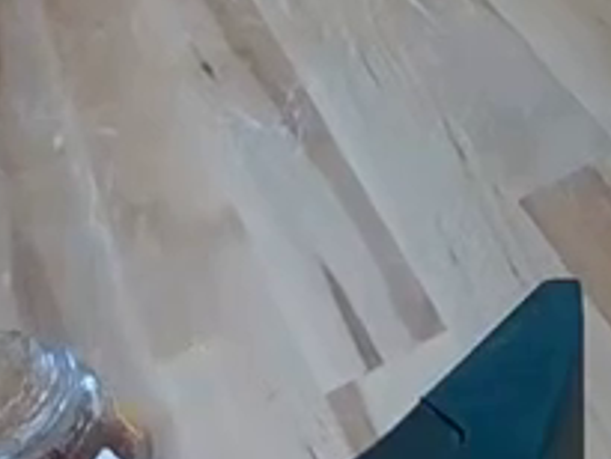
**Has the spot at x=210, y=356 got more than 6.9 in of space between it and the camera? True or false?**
True.

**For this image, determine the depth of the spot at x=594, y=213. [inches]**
Approximately 13 in.

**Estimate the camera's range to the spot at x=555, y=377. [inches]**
Approximately 3 in.

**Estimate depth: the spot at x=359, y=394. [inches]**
Approximately 12 in.

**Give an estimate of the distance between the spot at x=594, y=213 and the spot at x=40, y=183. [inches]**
Approximately 9 in.

